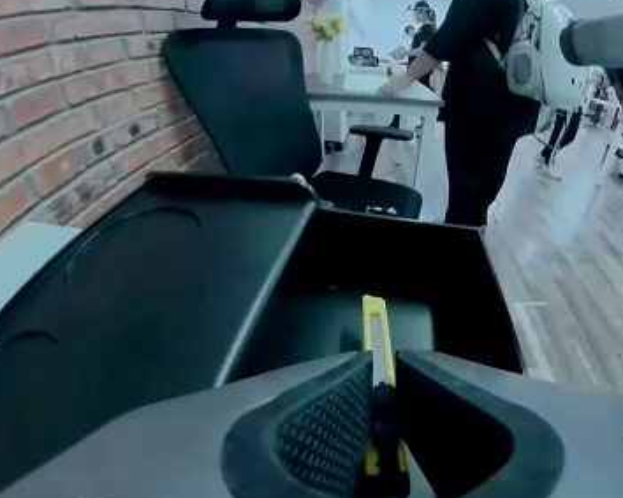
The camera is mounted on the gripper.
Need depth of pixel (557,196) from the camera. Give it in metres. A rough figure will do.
About 1.7 metres.
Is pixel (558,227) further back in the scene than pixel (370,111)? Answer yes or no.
Yes.
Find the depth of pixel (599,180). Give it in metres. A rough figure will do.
About 1.8 metres.
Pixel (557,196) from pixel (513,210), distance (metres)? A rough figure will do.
About 0.7 metres.
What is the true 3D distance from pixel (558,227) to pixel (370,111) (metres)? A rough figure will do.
About 1.7 metres.
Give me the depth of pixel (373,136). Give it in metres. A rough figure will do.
About 0.9 metres.
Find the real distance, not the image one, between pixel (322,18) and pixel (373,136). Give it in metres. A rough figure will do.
About 0.7 metres.
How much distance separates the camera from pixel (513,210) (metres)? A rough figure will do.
About 1.6 metres.
